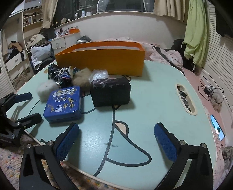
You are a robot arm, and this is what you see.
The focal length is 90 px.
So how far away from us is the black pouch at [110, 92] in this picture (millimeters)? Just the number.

125

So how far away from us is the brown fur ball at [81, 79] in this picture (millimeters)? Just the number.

158

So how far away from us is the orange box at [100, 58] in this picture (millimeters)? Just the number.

191

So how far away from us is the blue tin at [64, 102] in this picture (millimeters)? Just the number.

119

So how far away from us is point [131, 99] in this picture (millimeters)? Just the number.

155

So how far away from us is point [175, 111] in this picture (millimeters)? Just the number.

132

